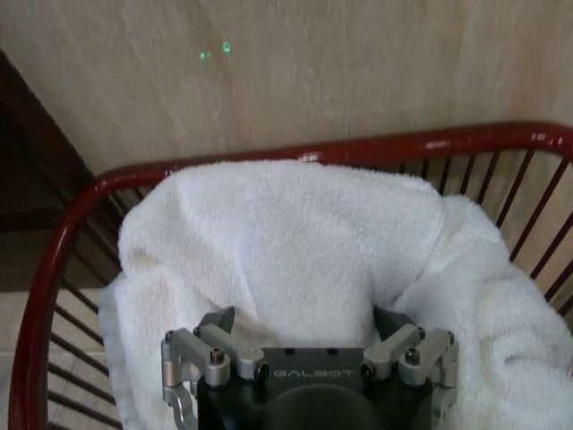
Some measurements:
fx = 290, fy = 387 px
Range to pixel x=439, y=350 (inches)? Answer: around 5.3 in
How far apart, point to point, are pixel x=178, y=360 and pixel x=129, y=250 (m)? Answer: around 0.107 m
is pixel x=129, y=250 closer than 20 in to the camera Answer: yes
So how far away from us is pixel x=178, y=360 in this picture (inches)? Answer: around 5.6 in
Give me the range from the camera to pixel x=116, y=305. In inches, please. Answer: around 8.4 in
